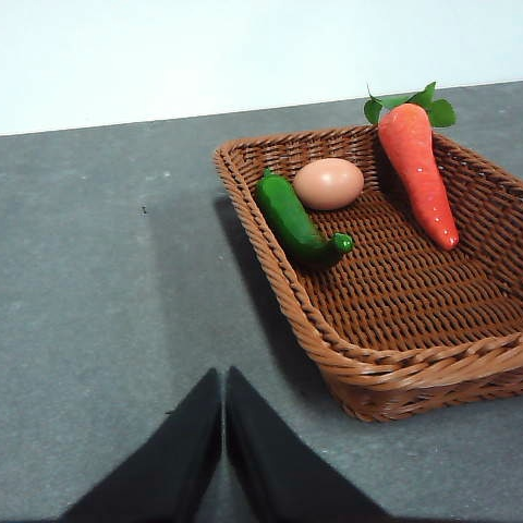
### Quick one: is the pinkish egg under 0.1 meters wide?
Yes.

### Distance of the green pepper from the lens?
About 0.360 meters.

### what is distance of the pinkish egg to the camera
Looks like 0.405 meters.

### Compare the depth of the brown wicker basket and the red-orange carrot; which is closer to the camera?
It looks like the brown wicker basket is nearer.

